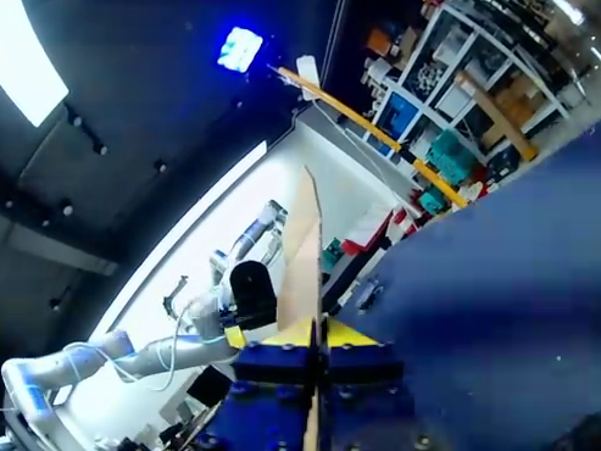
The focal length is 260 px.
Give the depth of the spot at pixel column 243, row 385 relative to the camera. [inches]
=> 2.8 inches
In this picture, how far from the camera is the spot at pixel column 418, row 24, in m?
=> 1.549 metres
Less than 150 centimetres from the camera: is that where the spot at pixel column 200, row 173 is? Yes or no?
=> no
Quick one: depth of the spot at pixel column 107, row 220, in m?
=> 2.683 metres
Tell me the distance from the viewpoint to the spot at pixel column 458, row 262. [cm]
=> 31.9 centimetres
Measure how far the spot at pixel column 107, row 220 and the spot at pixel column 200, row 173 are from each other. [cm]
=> 152.5 centimetres
